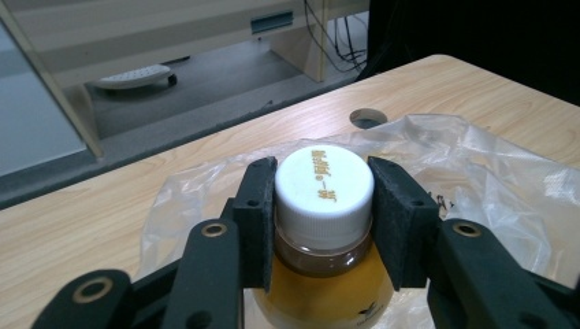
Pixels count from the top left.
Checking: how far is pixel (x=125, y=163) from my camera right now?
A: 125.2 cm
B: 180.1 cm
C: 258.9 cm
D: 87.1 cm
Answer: A
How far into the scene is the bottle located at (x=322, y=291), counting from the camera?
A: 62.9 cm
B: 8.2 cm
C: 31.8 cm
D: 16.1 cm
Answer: B
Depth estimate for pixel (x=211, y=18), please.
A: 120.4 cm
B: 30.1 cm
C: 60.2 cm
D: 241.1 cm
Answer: A
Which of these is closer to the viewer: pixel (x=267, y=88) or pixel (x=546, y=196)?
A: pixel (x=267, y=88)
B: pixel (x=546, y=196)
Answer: B
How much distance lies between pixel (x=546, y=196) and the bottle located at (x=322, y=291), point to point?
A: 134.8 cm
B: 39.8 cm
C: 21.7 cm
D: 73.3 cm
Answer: C
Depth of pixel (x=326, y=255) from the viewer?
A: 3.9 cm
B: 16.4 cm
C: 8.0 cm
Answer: C
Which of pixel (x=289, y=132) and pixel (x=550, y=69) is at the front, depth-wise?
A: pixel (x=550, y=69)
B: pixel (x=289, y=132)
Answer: B
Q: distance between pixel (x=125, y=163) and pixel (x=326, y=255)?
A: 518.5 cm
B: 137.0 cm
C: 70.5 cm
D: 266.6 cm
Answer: B
